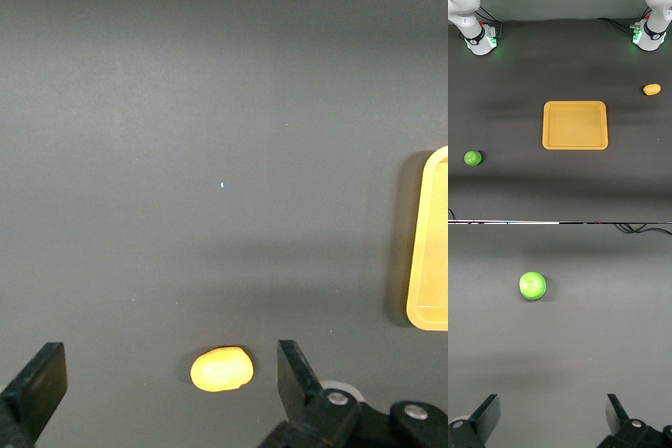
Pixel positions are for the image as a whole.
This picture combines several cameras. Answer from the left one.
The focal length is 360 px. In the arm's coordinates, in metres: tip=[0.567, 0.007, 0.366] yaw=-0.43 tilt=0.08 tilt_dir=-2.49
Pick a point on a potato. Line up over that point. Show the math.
Potato: at (223, 369)
Where the gripper would land: (197, 231)
Gap right in the image ≈ 0.036 m
Gap up in the image ≈ -0.195 m
Image right, in the arm's axes = (cos(yaw), sin(yaw)) = (cos(-0.43), sin(-0.43)) = (0.909, -0.417)
Image up, in the arm's axes = (-sin(yaw), cos(yaw)) = (0.417, 0.909)
Move = gap right × image right + gap up × image up = 0.036 × (0.909, -0.417) + (-0.195) × (0.417, 0.909) = (-0.049, -0.192) m
Target = tip + move = (0.567, 0.007) + (-0.049, -0.192) = (0.518, -0.185) m
Distance to move = √((-0.049)² + (-0.192)²) = 0.198 m
Lined up before moving (within 0.02 m)? 0.198 ≥ 0.02, so no
